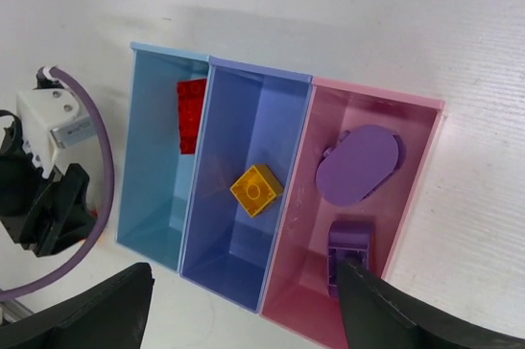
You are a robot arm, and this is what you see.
**Question:** For someone facing the lens head-on, which arm, right or left, would have to reach across their body to touch the pink bin at pixel (409, 169)?
**Answer:** right

**Question:** If the camera pans steadily, which direction, left or right, keeps the pink bin at pixel (409, 169) in view the longest?
**Answer:** right

**Question:** Is the yellow-orange lego at pixel (256, 191)'s center x pixel coordinate less than the purple lego at pixel (348, 247)'s?
**Answer:** yes

**Question:** Swiping the purple lego at pixel (348, 247) toward the gripper: left or right, from the camera's view?
**Answer:** left

